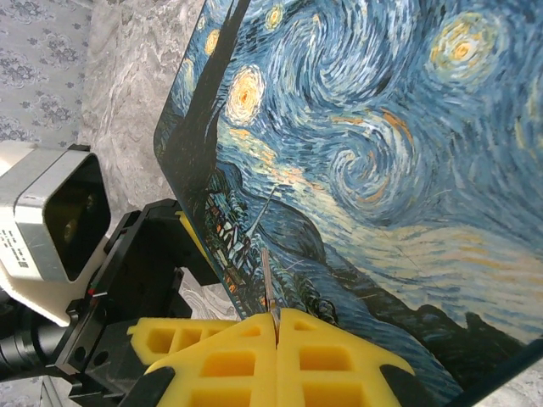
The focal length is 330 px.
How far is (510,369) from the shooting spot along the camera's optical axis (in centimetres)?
6.2

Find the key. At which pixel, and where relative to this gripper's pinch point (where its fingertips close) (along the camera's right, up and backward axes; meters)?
(266, 283), offset (-0.003, 0.009, -0.017)

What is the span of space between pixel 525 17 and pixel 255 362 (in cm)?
8.6

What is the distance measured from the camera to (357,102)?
0.090m

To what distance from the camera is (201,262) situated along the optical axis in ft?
0.681

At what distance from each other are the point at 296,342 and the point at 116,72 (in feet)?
1.678

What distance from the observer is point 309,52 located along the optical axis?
0.342 ft

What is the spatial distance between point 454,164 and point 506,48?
0.97 inches

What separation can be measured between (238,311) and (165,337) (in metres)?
0.033

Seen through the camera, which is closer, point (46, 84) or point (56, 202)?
point (56, 202)

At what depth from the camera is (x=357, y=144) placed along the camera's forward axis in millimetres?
89

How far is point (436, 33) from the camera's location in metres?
0.076

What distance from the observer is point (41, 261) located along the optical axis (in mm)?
123

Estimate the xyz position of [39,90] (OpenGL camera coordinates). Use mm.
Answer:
(-432, 211, -608)

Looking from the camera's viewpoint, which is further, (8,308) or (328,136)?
(8,308)

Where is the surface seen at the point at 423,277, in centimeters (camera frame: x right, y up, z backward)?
(3.4, -1.7, -7.4)

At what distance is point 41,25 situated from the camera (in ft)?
1.983

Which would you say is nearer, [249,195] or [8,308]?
[249,195]
